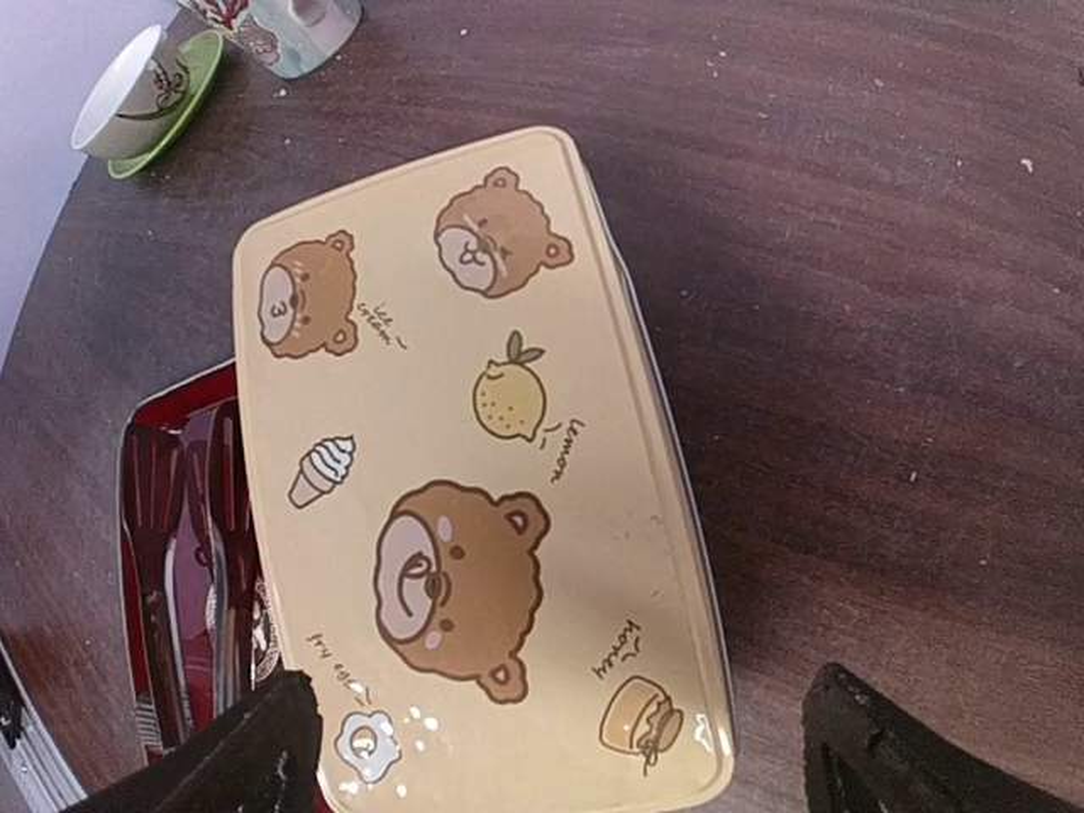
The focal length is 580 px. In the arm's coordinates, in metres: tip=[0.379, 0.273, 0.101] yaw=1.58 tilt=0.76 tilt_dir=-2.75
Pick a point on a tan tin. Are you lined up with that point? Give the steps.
Tan tin: pixel (480, 529)
Spot straight below the gripper: (611, 674)
Error right in the picture ≈ -0.030 m
Error up in the picture ≈ 0.035 m
Picture right, in the arm's axes = (cos(yaw), sin(yaw)) = (cos(1.58), sin(1.58)) = (-0.009, 1.000)
Picture up, in the arm's axes = (-sin(yaw), cos(yaw)) = (-1.000, -0.009)
Move = error right × picture right + error up × picture up = -0.030 × (-0.009, 1.000) + 0.035 × (-1.000, -0.009) = (-0.035, -0.030) m
Goal = tip + move = (0.379, 0.273) + (-0.035, -0.030) = (0.344, 0.243) m
Distance to move = √((-0.035)² + (-0.030)²) = 0.046 m
Lined up (within 0.02 m)? 0.046 ≥ 0.02, so no
